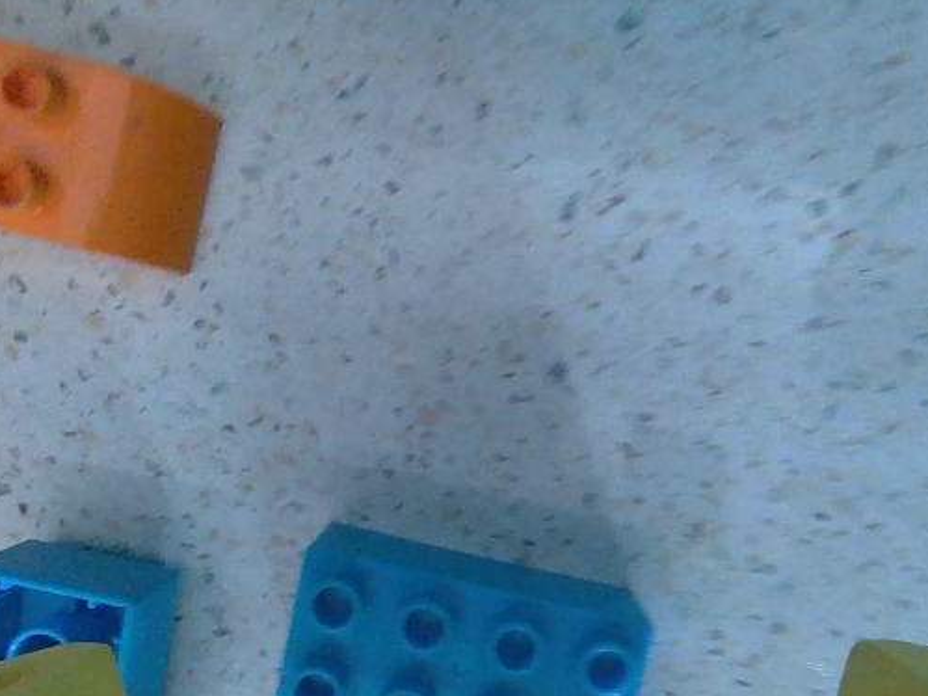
### If x increases rightward in the image, is the image x of the orange sloped brick at (47,142) minus the image x of the blue eight-stud brick at (462,654) positive or negative?
A) negative
B) positive
A) negative

### After a horizontal flip of the picture, would the blue eight-stud brick at (462,654) sit further to the right or left than the orange sloped brick at (47,142)?
A) right
B) left
B) left

